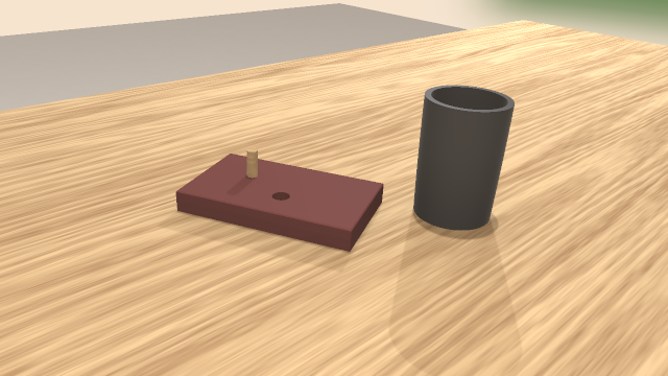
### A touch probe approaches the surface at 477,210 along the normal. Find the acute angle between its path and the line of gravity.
88 degrees.

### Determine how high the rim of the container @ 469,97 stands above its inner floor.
4.9 cm.

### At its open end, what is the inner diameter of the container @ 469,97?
3.2 cm.

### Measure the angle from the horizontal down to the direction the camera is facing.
26 degrees.

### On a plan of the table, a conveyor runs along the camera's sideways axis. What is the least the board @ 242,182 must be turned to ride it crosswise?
71 degrees.

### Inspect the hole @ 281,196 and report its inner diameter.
0.8 cm.

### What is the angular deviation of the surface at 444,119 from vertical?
0 degrees.

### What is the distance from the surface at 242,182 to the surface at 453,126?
9.8 cm.

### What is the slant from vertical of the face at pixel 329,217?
90 degrees.

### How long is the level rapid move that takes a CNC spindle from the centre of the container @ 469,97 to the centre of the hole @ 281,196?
8.0 cm.

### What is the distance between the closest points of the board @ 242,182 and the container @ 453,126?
1.5 cm.

